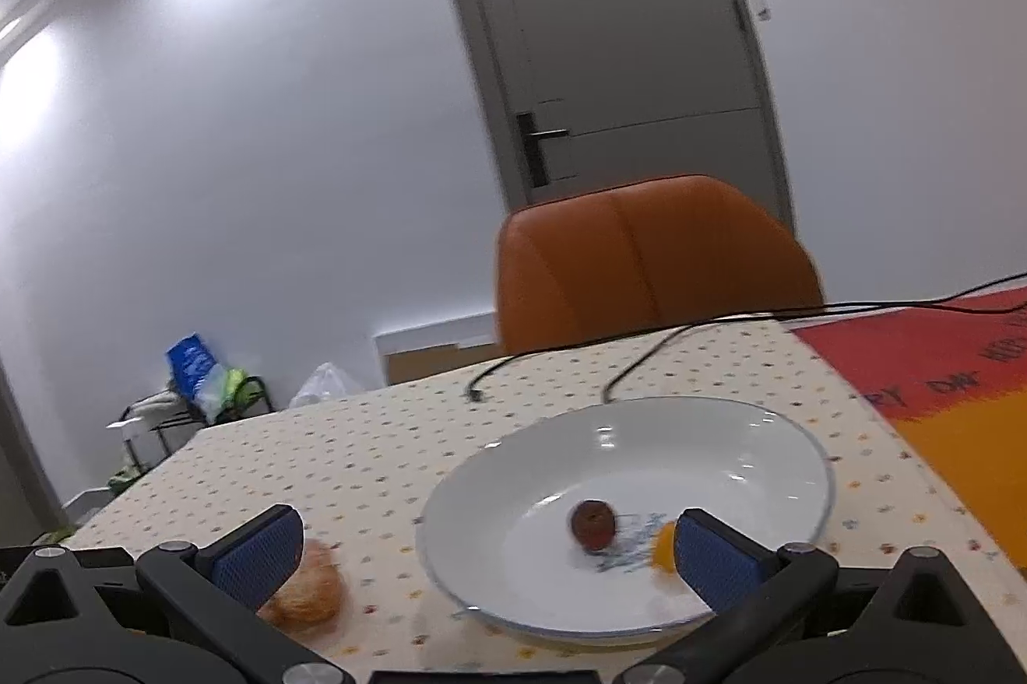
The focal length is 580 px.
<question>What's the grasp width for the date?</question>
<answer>Close to 2.5 centimetres.</answer>
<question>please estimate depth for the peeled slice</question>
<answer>The peeled slice sits about 28.7 centimetres away.</answer>
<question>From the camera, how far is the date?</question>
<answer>28.9 centimetres.</answer>
